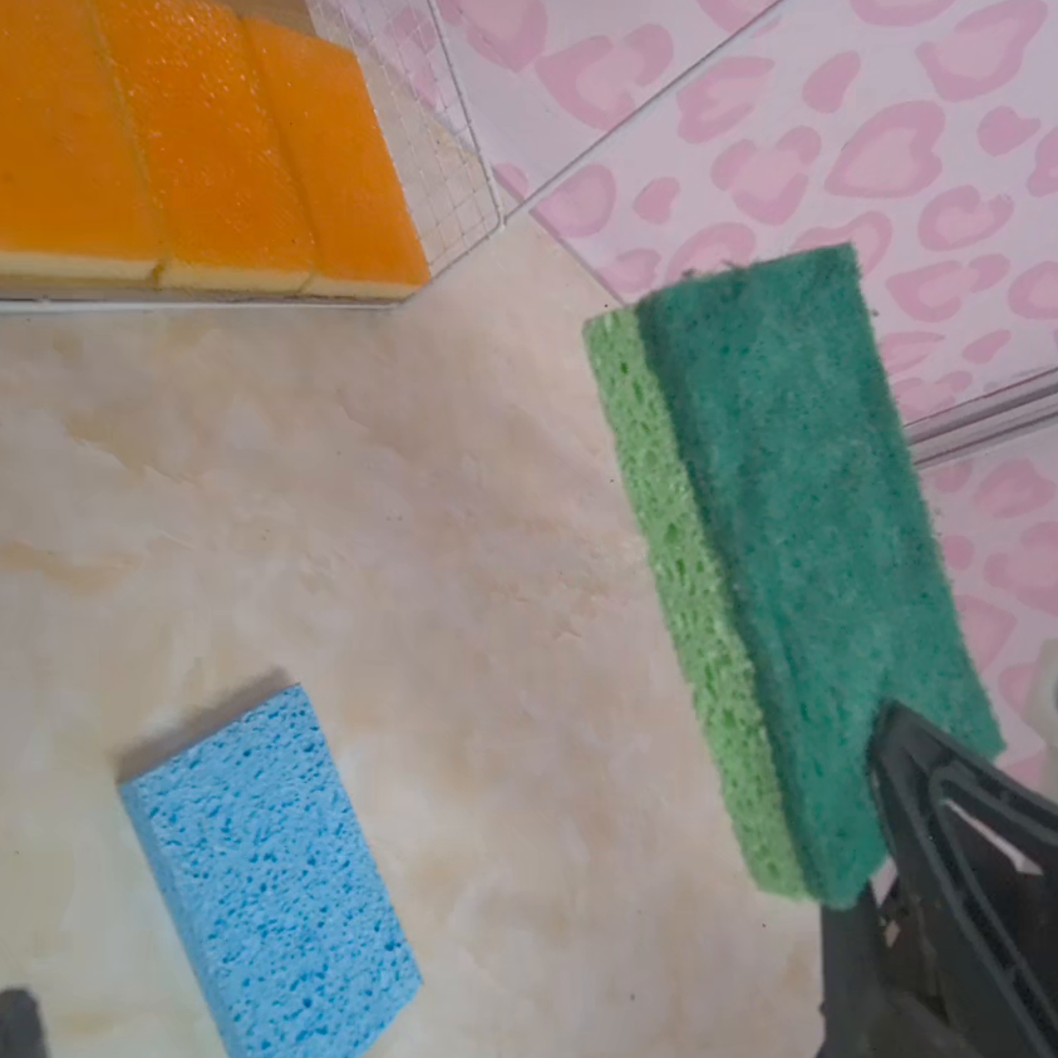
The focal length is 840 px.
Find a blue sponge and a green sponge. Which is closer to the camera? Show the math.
Blue sponge: pixel (269, 903), depth ≈ 29.0 cm
Green sponge: pixel (783, 589), depth ≈ 16.3 cm
Depths: 16.3 < 29.0
Answer: green sponge
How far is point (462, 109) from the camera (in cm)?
54.9
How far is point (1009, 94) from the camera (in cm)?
52.6
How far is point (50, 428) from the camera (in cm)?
29.3
